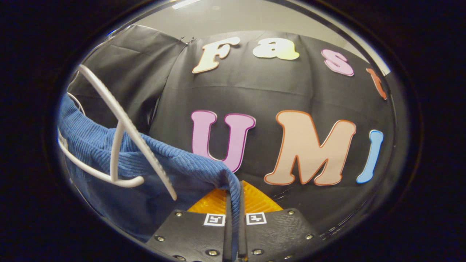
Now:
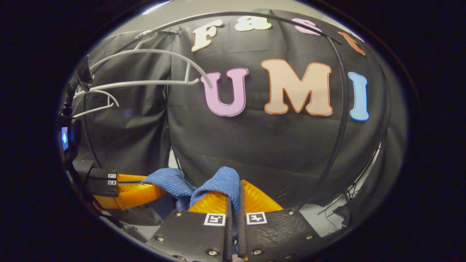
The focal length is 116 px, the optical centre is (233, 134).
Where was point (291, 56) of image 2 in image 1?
[316, 107]
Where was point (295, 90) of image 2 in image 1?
[309, 159]
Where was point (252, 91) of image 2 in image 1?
[253, 151]
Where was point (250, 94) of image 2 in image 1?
[250, 154]
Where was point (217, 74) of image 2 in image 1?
[214, 115]
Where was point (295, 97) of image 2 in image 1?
[306, 167]
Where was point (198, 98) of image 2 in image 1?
[183, 139]
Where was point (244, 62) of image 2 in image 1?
[252, 104]
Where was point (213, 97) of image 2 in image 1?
[201, 145]
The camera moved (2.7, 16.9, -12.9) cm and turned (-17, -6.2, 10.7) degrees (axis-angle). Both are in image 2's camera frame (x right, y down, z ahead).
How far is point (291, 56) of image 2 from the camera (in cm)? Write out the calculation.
Match in image 1: (316, 107)
Lens distortion: too large to triangulate
Depth by eye ≈ 38.5 cm
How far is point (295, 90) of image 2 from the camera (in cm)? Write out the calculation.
Match in image 1: (309, 159)
Lens distortion: too large to triangulate
Depth by eye ≈ 43.6 cm
